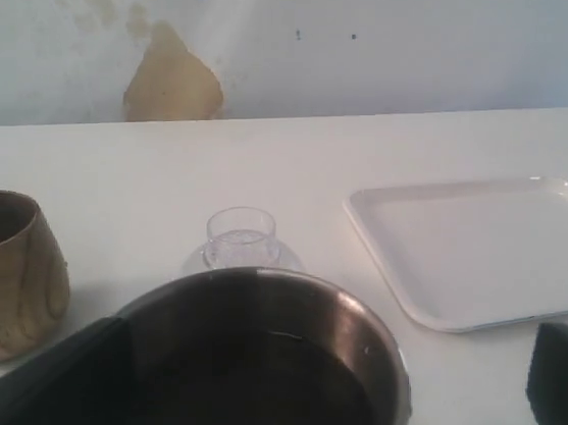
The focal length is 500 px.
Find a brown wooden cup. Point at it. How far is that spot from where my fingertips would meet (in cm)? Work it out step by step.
Where the fingertips would meet: pixel (332, 348), depth ≈ 12.0 cm
Brown wooden cup: pixel (26, 274), depth ≈ 26.3 cm
Ahead = object depth − fingertip depth = 26.3 − 12.0 = 14.3 cm
Right of the fingertips ≈ -15.7 cm
Down from the fingertips ≈ -0.1 cm
Distance = √(ahead² + right² + down²) = √(14.3² + (-15.7)² + (-0.1)²) = 21.2 cm
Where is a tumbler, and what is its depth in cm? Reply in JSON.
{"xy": [242, 237], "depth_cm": 29.0}
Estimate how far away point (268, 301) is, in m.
0.166
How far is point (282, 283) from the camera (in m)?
0.164
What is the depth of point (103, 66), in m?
0.573
